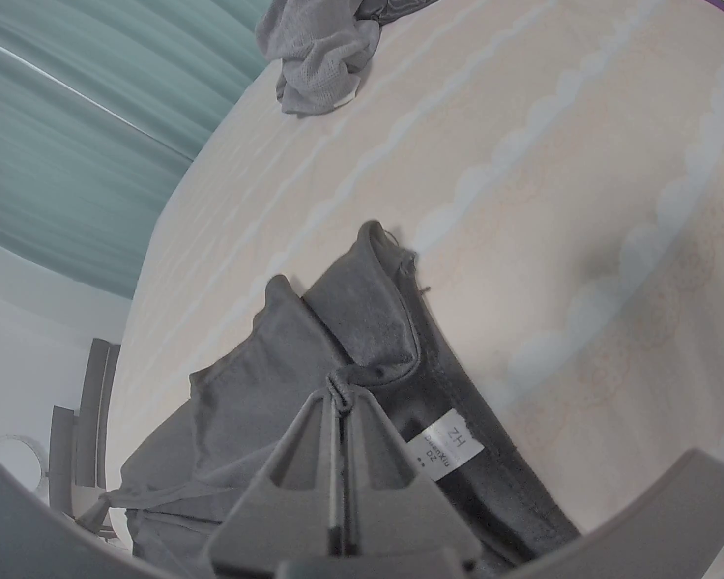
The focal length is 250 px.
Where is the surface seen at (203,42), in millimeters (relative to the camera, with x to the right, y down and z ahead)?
(-740, -1173, 725)

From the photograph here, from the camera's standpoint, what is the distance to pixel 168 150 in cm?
107.7

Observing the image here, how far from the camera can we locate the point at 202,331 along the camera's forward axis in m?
0.244

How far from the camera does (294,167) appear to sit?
230 mm

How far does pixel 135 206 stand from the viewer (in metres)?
1.236

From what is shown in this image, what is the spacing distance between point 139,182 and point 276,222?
1.685m

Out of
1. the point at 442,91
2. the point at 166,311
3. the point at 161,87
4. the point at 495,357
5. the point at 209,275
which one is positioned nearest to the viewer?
the point at 495,357

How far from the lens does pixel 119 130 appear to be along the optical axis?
2.792 feet

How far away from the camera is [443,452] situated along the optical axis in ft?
0.300

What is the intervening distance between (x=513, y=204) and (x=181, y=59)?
1.559m

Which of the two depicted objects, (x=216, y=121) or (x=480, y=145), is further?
(x=216, y=121)

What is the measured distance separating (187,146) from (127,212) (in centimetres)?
67.9

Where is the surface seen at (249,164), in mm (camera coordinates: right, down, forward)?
(-163, -181, 321)

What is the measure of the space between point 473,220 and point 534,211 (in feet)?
0.091

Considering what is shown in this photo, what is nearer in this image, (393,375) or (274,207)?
(393,375)

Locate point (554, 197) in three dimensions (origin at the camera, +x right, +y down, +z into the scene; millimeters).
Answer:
(84, -37, 92)

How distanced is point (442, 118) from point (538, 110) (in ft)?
0.197

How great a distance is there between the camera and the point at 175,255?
438 millimetres

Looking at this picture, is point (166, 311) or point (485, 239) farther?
point (166, 311)

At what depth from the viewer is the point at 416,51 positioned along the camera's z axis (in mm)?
177

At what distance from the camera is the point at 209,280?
27.1cm

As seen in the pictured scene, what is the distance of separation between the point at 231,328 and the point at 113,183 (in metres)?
1.783

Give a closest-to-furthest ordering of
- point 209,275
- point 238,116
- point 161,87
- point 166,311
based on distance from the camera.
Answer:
point 209,275, point 166,311, point 238,116, point 161,87
